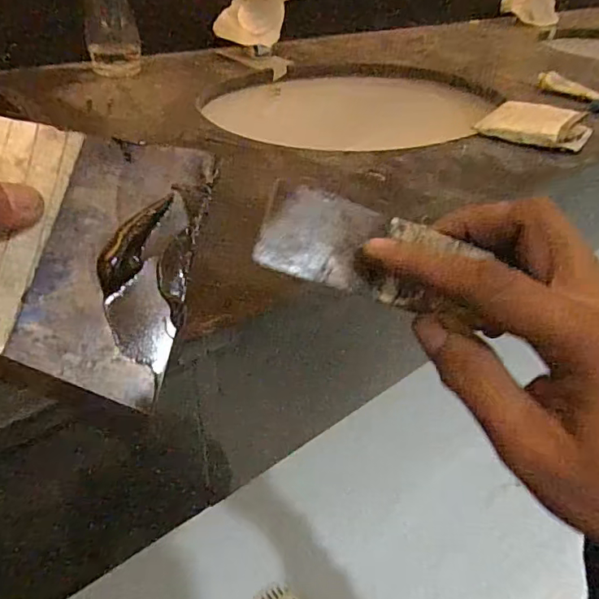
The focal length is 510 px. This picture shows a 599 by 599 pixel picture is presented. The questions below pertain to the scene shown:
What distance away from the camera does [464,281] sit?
18.3cm

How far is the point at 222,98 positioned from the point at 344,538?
828mm

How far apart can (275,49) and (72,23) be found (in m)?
0.319

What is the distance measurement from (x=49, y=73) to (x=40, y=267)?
0.561 m

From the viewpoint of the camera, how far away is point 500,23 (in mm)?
1165

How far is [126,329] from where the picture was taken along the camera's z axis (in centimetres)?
19.9

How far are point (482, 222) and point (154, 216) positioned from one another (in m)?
0.134

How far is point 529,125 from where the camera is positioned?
0.543m

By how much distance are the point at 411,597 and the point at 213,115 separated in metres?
0.865

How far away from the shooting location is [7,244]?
0.638ft

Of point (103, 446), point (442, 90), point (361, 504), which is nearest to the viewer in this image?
point (103, 446)

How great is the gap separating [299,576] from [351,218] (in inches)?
35.69

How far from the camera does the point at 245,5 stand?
2.388 feet

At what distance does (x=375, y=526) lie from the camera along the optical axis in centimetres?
98.3

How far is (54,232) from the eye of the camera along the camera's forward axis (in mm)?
201

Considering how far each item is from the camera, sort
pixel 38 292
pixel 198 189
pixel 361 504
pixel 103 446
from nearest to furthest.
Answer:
pixel 38 292, pixel 198 189, pixel 103 446, pixel 361 504

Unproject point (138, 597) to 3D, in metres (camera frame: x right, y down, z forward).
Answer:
(-0.278, 0.515, 0.881)

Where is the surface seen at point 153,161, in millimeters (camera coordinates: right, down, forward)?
(-62, -59, 216)

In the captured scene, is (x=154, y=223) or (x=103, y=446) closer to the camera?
(x=154, y=223)

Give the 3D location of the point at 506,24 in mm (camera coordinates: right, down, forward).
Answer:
(473, -628, 1158)

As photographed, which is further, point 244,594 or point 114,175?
point 244,594

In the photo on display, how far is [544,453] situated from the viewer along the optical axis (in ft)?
0.591

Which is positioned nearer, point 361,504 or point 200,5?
point 200,5
